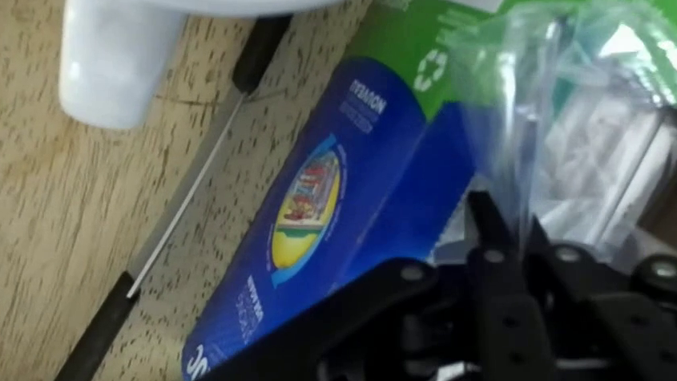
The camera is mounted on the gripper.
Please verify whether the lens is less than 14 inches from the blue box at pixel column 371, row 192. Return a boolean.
True
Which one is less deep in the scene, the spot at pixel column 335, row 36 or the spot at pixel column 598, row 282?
The spot at pixel column 598, row 282.
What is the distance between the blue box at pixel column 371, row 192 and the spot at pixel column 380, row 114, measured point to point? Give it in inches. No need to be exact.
1 inch.
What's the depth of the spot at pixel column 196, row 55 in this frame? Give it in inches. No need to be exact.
8 inches.
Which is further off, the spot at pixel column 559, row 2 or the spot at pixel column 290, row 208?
The spot at pixel column 290, row 208.
